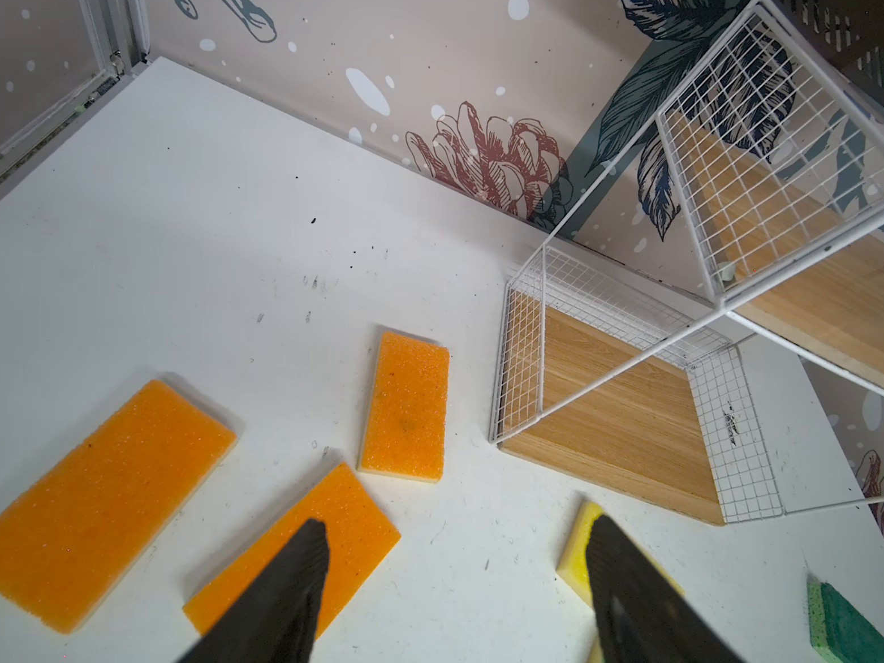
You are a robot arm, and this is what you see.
In a mirror-image copy of the picture, is the orange foam sponge at (56,551) farther right than the yellow foam sponge at (572,569)?
Answer: Yes.
If the photo were cut vertically halfway between the orange foam sponge at (56,551) and the yellow foam sponge at (572,569), would the orange foam sponge at (56,551) be on the right or left piece?
Answer: Left.
Does the orange foam sponge at (56,551) fail to be nearer the lens than the yellow foam sponge at (572,569)?
Answer: No.
If a sensor reports each object's distance from the lens in meters, which reading would be lower, the yellow foam sponge at (572,569) or the orange foam sponge at (56,551)?
Answer: The orange foam sponge.
